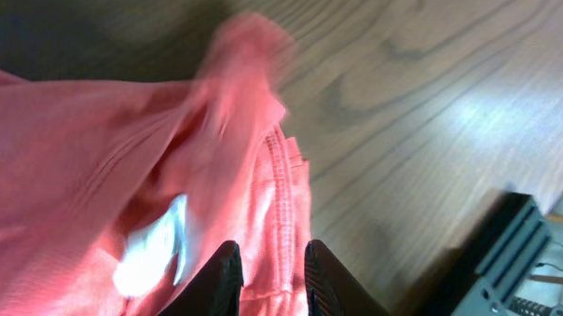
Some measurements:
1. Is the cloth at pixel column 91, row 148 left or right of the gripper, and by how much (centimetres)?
About 10.1 cm left.
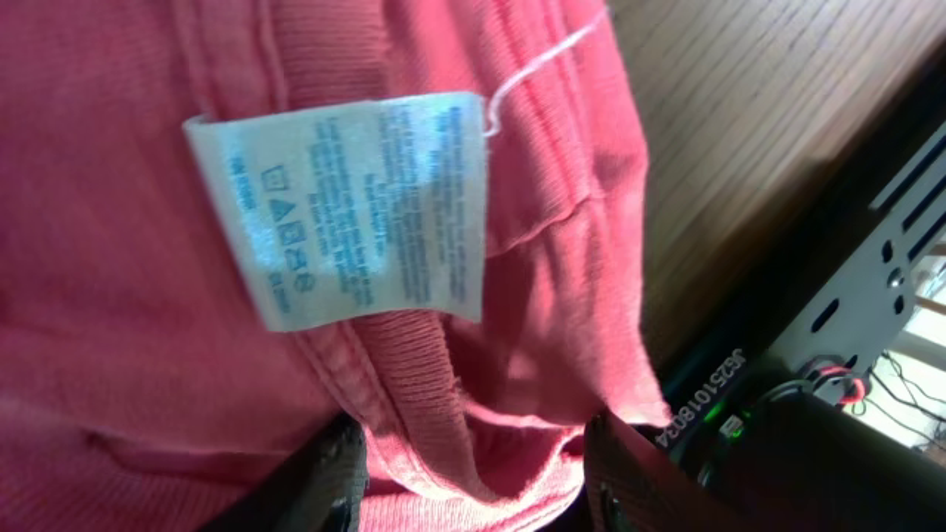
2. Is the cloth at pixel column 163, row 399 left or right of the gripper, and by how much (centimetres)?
About 4.6 cm left.
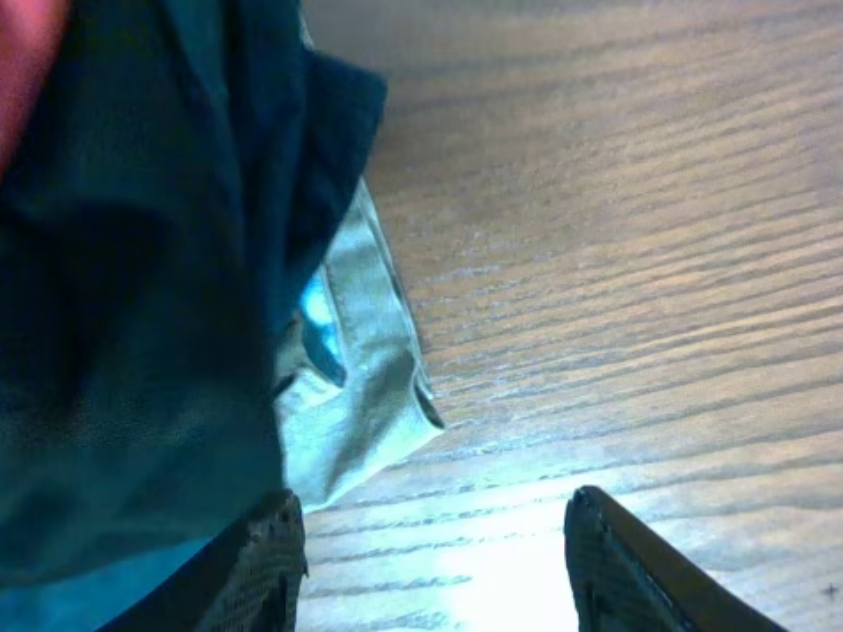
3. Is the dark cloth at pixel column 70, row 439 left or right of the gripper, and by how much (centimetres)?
About 7.5 cm left.
